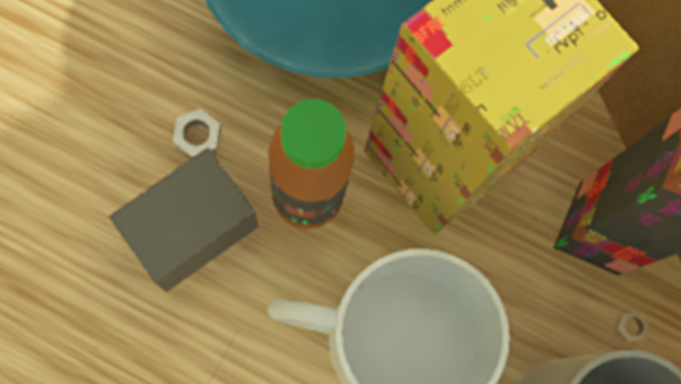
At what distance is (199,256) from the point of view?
20.62 inches

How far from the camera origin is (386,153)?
0.534 metres

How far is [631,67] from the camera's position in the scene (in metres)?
0.542

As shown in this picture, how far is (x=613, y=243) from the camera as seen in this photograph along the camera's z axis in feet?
1.682

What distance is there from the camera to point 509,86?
37.9 centimetres

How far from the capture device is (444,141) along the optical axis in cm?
43.6

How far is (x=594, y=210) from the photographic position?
1.669ft
